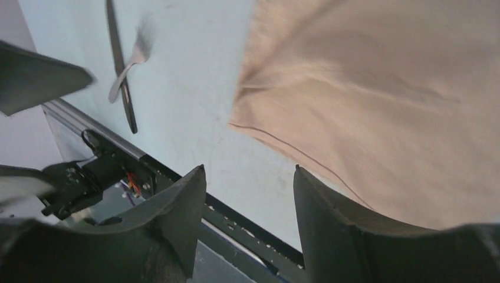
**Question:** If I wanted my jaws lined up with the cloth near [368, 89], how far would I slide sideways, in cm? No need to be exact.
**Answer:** 10 cm to the right

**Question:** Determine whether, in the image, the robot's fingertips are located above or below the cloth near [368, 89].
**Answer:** below

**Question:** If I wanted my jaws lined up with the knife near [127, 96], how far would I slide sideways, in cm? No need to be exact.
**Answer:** 19 cm to the left

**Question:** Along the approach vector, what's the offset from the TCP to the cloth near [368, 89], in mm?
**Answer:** 81 mm

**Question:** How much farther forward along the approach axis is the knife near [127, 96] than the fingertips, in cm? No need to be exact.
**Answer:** 23 cm

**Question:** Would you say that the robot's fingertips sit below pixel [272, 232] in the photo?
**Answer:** no

